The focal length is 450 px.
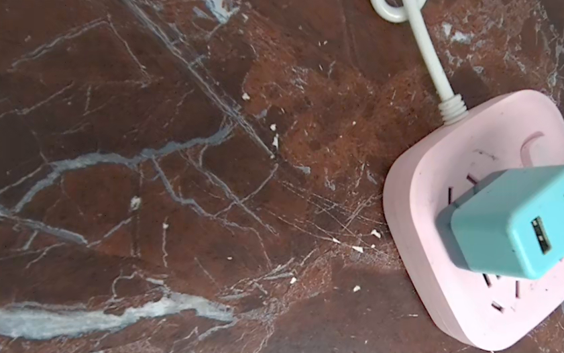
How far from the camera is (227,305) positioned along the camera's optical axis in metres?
0.189

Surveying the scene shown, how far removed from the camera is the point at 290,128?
0.659ft

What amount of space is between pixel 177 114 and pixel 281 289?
3.07 inches

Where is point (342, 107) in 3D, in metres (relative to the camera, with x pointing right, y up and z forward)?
(0.028, 0.028, 0.207)

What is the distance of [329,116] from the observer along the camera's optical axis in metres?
0.206

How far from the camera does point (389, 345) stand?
0.675 ft

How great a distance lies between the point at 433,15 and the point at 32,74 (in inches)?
6.69

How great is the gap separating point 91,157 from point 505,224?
150mm

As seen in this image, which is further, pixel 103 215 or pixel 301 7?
pixel 301 7

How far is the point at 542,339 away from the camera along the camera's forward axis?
22.9 centimetres

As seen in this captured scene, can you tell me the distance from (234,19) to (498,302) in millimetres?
161

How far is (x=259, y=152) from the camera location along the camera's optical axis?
0.197 m

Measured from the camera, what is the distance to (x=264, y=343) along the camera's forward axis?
19.2 cm

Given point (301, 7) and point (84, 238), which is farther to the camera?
point (301, 7)

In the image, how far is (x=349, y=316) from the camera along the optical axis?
0.662ft

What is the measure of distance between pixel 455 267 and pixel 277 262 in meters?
0.077

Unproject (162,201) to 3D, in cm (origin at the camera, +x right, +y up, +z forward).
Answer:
(-4.4, -1.0, 18.7)

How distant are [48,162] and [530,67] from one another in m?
0.231

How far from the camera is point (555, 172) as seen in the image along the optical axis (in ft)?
0.488

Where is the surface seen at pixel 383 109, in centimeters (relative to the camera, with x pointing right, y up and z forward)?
(4.9, 2.9, 21.3)
